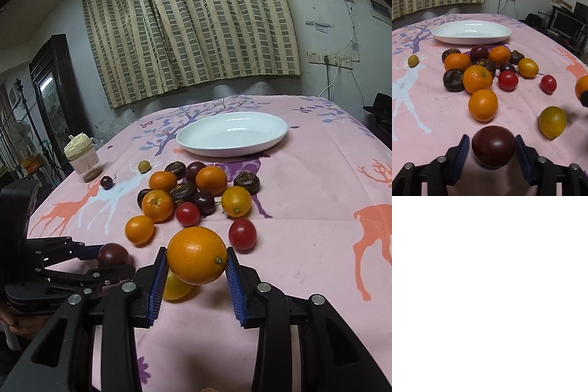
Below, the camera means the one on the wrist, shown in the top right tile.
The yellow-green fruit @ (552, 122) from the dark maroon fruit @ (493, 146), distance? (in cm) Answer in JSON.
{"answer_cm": 7.8}
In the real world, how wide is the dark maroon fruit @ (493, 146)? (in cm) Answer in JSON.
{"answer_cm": 4.0}
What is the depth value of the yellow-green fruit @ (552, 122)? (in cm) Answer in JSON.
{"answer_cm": 12.2}
